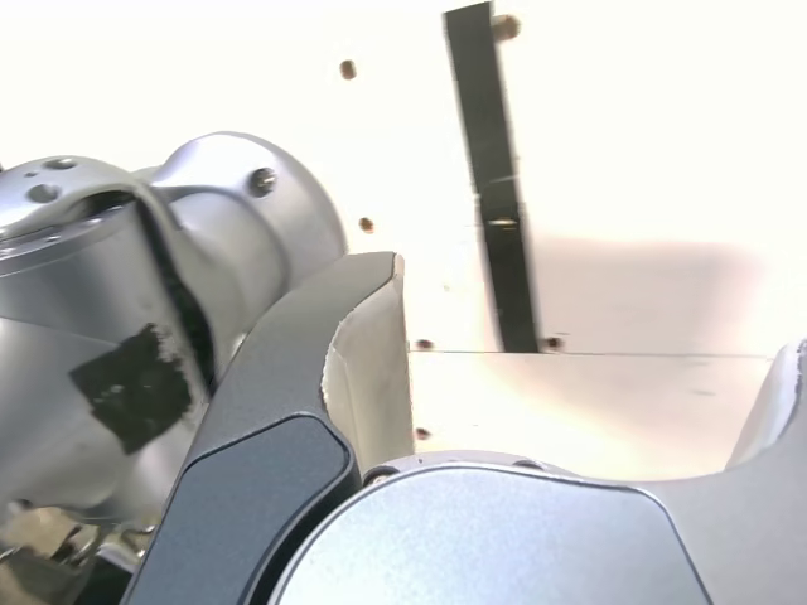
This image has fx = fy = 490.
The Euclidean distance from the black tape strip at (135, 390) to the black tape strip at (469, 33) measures 0.167 metres.
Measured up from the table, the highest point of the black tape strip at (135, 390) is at 0.123 metres.
